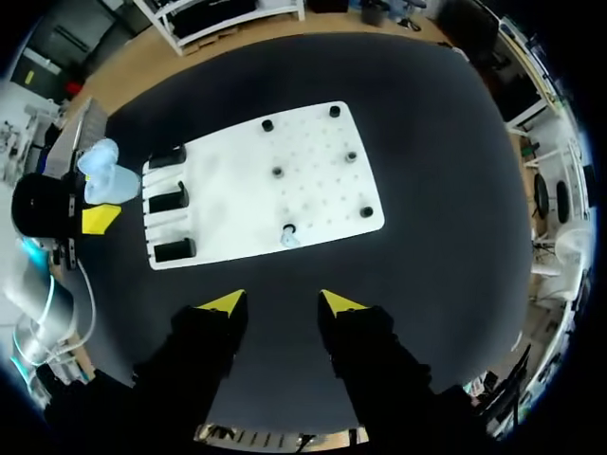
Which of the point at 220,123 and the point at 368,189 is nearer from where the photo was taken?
the point at 368,189

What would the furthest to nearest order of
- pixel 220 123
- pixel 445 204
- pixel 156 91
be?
pixel 156 91 → pixel 220 123 → pixel 445 204

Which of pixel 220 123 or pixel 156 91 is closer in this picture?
pixel 220 123

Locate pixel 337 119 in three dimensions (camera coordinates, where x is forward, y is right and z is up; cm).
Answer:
(21.1, 5.5, 12.0)

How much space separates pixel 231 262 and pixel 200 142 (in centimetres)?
15.6

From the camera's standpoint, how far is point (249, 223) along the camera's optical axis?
0.694 ft

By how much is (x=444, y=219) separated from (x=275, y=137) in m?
0.226

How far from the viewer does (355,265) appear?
0.201 metres

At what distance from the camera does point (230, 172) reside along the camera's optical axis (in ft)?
0.716

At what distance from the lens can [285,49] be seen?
23.4 centimetres

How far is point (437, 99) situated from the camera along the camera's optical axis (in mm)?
203

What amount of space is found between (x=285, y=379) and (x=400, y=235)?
227mm

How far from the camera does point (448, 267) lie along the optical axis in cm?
18.7

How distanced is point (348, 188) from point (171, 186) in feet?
0.714

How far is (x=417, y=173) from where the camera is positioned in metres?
0.201

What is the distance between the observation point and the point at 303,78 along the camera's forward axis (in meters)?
0.226

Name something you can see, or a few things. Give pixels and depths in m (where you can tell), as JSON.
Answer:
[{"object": "board", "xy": [313, 205], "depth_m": 0.206}, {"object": "earbud", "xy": [289, 237], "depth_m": 0.175}, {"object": "case", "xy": [104, 175]}]

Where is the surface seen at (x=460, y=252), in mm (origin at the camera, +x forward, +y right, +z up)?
(186, 217, -40)
